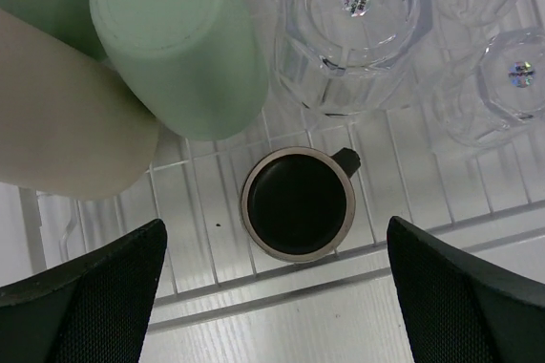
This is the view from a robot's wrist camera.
**Which way is the small brown cup seen at (298, 203) from the fingertips, left or right, and how far? No need to be exact.**
My estimate is 1 cm right.

**If you want to line up with the green tumbler seen at (181, 39), is it a left or a right move?**
From what I can see, left.

**Work out how far the gripper fingertips are from the beige tumbler seen at (43, 120). No need to be exact.**
Roughly 10 cm.

